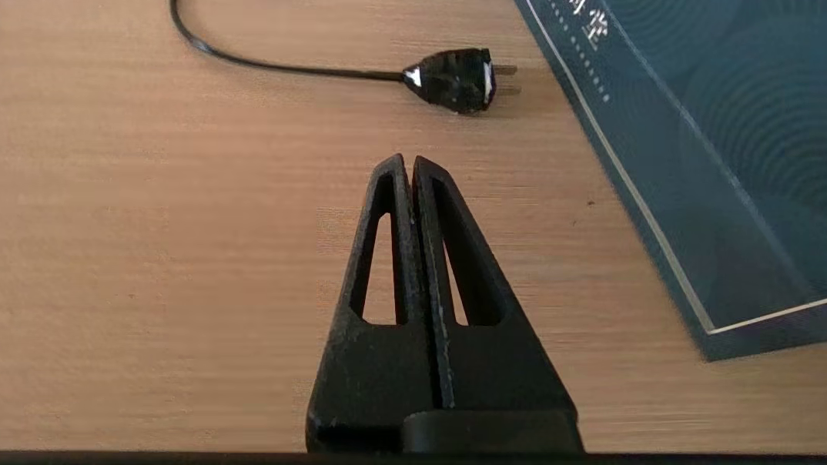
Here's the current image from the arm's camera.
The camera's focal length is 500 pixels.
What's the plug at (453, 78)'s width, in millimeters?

approximately 36 millimeters

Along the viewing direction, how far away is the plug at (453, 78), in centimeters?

approximately 23.1 centimeters

